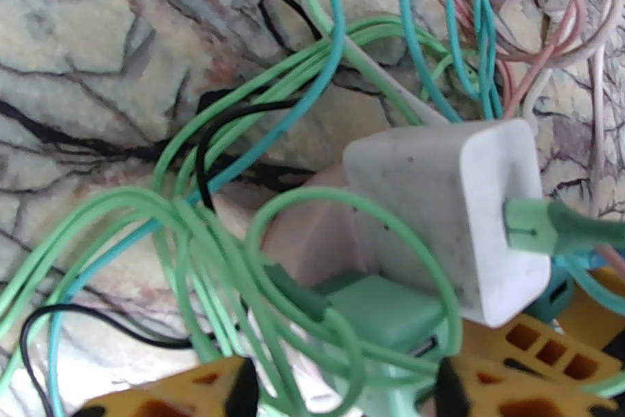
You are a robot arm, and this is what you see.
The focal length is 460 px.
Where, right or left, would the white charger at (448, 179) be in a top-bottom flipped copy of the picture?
Right.
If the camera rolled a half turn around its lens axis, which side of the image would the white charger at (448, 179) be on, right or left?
Left.
